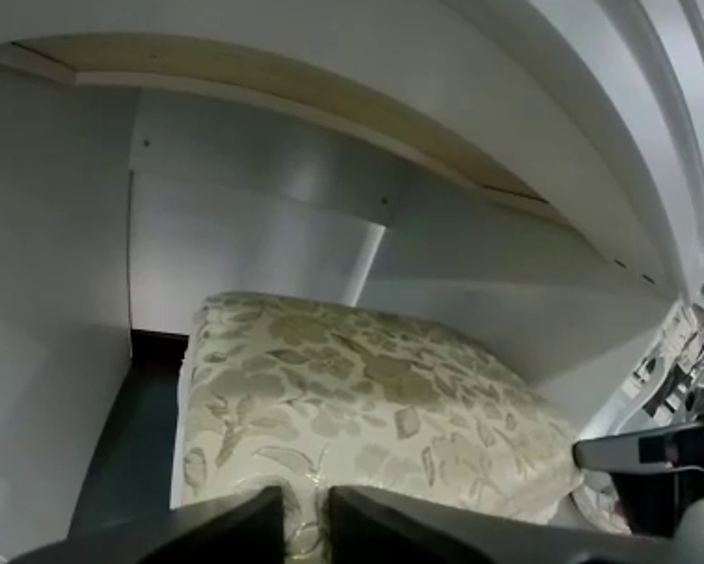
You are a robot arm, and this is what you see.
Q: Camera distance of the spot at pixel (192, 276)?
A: 616 millimeters
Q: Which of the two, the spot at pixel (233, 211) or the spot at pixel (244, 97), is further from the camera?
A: the spot at pixel (233, 211)
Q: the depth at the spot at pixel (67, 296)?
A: 294 millimeters
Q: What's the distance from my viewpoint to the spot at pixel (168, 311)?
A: 621 millimeters
